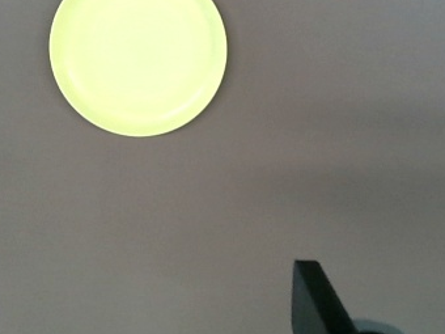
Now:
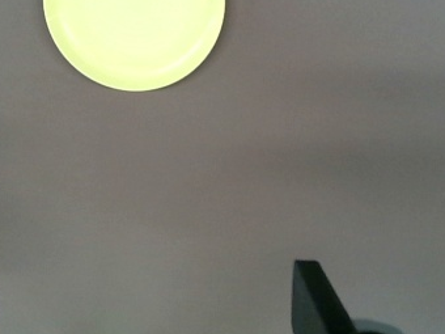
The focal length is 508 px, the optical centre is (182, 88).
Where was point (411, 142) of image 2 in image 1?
[411, 188]
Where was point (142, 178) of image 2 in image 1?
[143, 223]
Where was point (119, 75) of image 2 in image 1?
[123, 121]
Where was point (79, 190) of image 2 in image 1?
[80, 234]
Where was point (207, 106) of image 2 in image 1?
[209, 152]
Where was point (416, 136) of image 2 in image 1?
[416, 183]
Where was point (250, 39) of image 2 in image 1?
[251, 87]
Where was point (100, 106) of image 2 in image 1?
[103, 151]
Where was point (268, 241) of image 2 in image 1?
[269, 288]
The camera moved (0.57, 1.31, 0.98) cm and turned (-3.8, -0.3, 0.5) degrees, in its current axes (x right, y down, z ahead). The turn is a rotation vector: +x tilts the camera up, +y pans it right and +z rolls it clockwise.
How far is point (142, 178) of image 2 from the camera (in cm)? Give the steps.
Match in image 1: (143, 223)
Lens distortion: small
Corrected for the turn = (143, 223) rotated by (3.8, 0.3, -0.5) degrees = (147, 188)
Disparity in y = 188 - 178 = 10 px
Pixels from centre = 188 - 88 = 100 px
Depth = (focal length * move down - pixels from centre * move ahead) / disparity = (508 * 1.31 - 100 * 0.98) / 10 = (665.48 - 98) / 10 = 567.48 / 10 = 56.7 cm
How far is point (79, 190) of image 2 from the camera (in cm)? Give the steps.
Match in image 1: (80, 234)
Lens distortion: small
Corrected for the turn = (80, 234) rotated by (3.8, 0.3, -0.5) degrees = (86, 199)
Disparity in y = 199 - 190 = 9 px, too small to triangulate
Depth ≈ 57.0 cm
